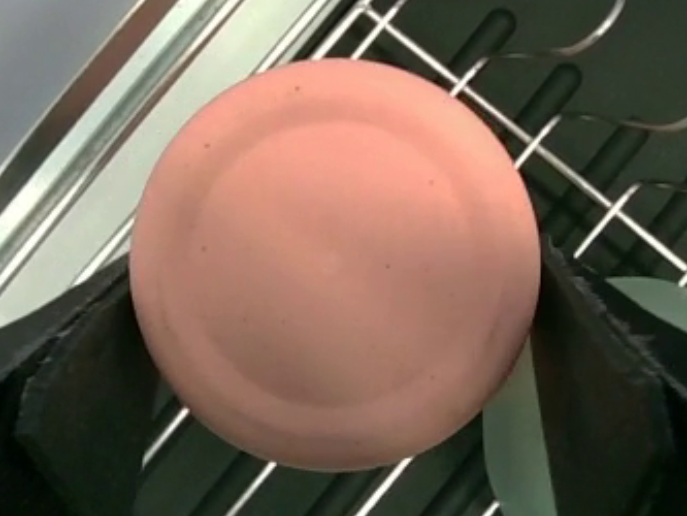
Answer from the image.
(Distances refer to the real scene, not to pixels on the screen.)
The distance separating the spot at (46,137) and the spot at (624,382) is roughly 243 mm.
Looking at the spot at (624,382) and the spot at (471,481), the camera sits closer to the spot at (624,382).
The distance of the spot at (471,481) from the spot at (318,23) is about 164 mm.
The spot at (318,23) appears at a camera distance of 272 mm.
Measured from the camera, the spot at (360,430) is 117 mm away.
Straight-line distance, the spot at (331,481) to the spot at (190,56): 153 mm.
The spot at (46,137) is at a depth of 289 mm.
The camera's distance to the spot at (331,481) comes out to 279 mm.
